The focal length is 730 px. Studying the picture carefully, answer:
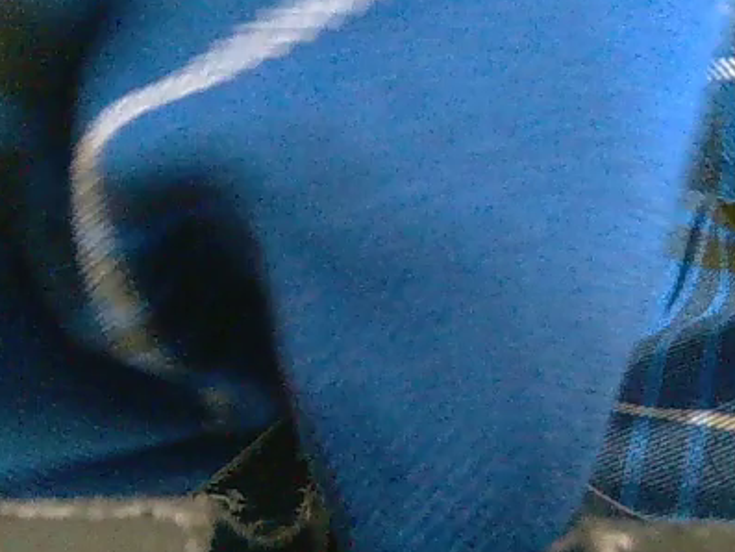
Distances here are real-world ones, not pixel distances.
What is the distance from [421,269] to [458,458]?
1.3cm

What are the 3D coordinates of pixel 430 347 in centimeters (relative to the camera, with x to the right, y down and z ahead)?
(0.4, 0.5, 5.1)

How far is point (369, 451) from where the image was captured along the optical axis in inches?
1.96

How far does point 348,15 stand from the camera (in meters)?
0.054

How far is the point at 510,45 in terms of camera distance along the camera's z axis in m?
0.054

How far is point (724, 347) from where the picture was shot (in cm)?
10.6

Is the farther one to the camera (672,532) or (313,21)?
(313,21)

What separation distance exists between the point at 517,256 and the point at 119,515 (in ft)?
0.101

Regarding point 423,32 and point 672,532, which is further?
point 423,32

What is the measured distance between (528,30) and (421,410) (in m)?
0.029

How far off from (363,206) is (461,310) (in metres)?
0.010

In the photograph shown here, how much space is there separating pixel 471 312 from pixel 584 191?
13mm

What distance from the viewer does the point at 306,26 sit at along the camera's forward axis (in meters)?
0.054

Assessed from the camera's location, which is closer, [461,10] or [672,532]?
[672,532]

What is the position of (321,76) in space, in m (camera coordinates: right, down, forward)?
(-0.003, -0.015, 0.053)

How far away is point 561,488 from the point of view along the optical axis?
4.9 cm

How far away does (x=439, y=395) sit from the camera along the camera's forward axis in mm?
50

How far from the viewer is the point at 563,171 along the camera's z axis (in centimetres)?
5.3

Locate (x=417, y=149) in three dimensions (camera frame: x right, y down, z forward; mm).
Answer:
(4, -9, 53)

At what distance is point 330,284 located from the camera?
5.3 cm
